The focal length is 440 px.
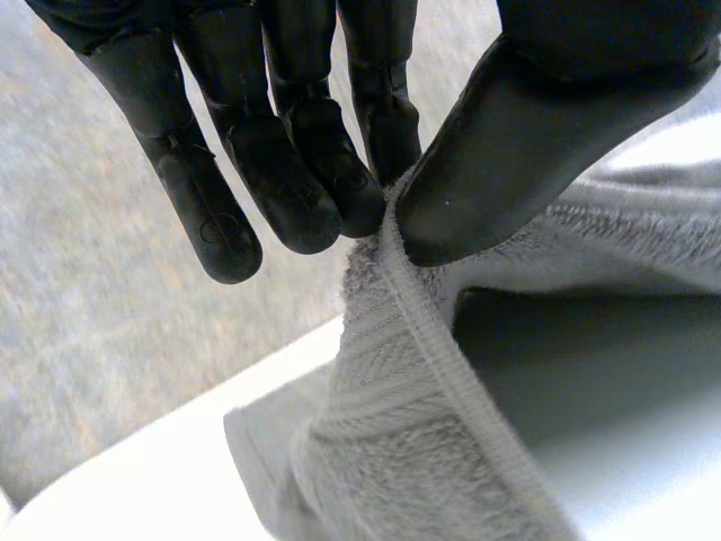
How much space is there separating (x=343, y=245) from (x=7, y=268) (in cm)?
38.6

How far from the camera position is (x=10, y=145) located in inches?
18.44

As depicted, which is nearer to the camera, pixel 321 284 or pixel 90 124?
pixel 90 124

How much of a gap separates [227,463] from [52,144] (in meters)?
0.397

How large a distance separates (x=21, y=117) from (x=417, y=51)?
1.666 feet

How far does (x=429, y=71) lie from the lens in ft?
2.163

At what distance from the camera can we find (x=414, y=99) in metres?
0.651

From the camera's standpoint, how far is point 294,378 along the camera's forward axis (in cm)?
47.4

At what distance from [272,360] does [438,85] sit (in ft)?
1.539

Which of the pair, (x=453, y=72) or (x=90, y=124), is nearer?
(x=90, y=124)

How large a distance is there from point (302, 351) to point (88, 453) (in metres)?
0.271

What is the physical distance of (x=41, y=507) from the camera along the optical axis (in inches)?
17.23

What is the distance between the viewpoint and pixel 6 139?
0.467 metres

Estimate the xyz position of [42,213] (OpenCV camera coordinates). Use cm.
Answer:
(-35.1, -6.7, 48.2)

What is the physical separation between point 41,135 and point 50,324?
8.15 inches

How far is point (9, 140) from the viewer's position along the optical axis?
468 millimetres

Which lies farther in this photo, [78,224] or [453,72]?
[453,72]

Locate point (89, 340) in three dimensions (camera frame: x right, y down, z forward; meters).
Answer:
(-0.312, 0.077, 0.504)

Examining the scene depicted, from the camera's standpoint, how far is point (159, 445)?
45.7 centimetres

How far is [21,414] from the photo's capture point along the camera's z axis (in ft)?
1.579

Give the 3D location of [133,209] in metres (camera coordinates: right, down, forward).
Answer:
(-0.267, -0.076, 0.515)
